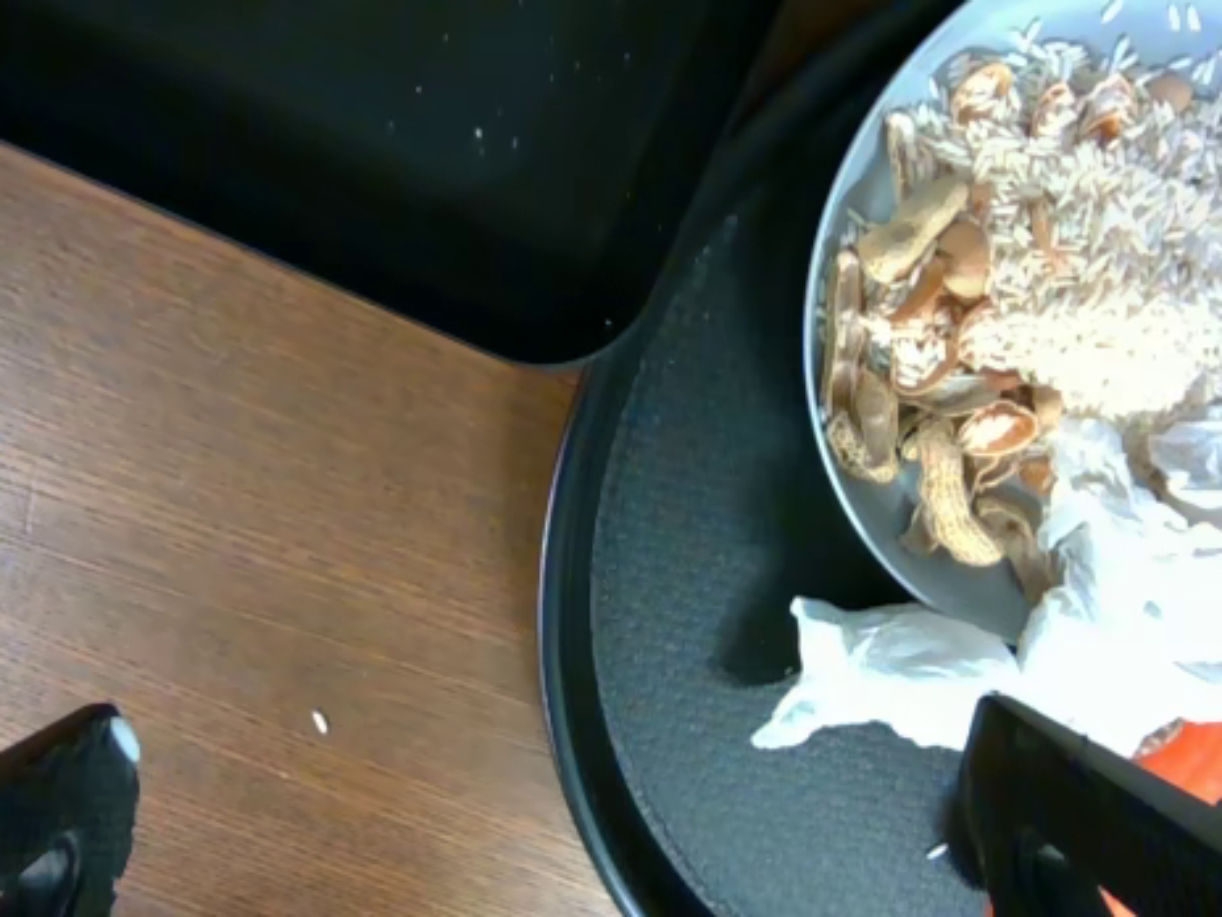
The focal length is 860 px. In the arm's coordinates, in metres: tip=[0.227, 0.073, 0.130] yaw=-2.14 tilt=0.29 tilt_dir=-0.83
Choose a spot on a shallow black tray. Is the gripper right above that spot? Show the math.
Shallow black tray: at (238, 127)
Going straight down, the gripper lands at: (511, 475)
Offset right in the picture ~ -0.068 m
Offset up in the picture ~ 0.089 m
Picture right, in the arm's axes = (cos(yaw), sin(yaw)) = (cos(-2.14), sin(-2.14)) = (-0.539, -0.842)
Picture up, in the arm's axes = (-sin(yaw), cos(yaw)) = (0.842, -0.539)
Move = offset right * picture right + offset up * picture up = -0.068 * (-0.539, -0.842) + 0.089 * (0.842, -0.539) = (0.112, 0.009) m
Goal = tip + move = (0.227, 0.073) + (0.112, 0.009) = (0.339, 0.082) m
Length of the move = sqrt(0.112**2 + 0.009**2) = 0.112 m
Lined up (within 0.02 m)? 0.112 >= 0.02, so no
